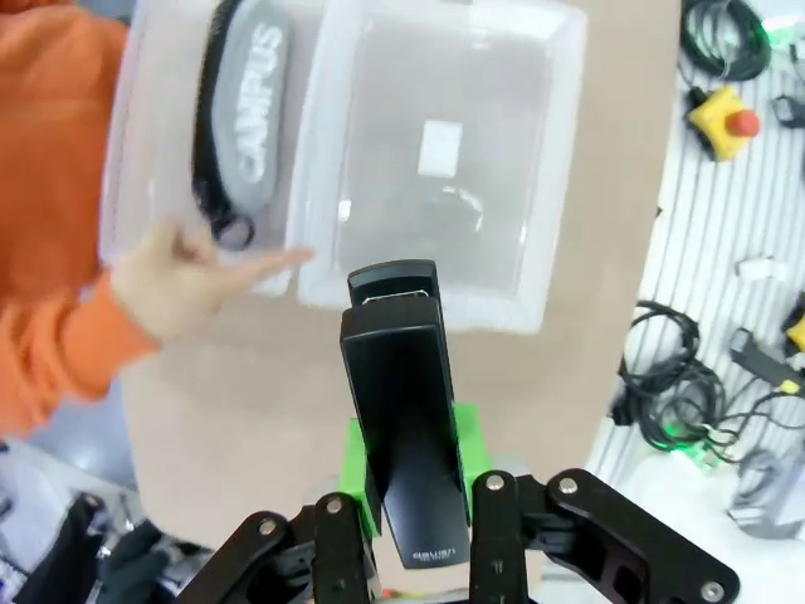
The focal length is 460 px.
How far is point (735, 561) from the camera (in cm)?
38.1
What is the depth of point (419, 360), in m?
0.116
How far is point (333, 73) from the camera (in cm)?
35.5
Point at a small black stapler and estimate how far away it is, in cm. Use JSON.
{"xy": [400, 417], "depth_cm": 12.2}
